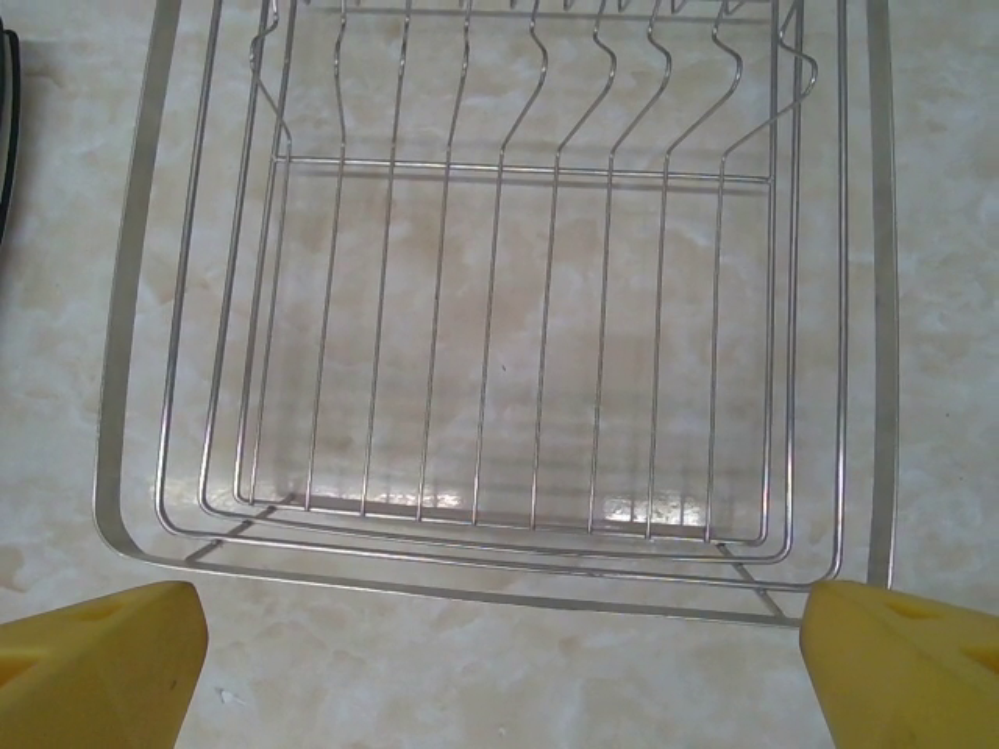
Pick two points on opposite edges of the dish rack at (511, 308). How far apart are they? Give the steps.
Physical span ≈ 44.4 cm
Opposite edges: (111, 312), (896, 312)
Span in pixels = 896 - 111 = 785 px
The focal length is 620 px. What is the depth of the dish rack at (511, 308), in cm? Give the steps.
Distance = focal length * physical span / span in pixels = 620 * 44.4 / 785 = 35.1 cm
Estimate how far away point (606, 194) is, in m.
0.360
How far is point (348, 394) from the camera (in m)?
0.356
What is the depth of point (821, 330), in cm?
34.5
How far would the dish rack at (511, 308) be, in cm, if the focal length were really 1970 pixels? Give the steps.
Distance = focal length * physical span / span in pixels = 1970 * 44.4 / 785 = 111.4 cm
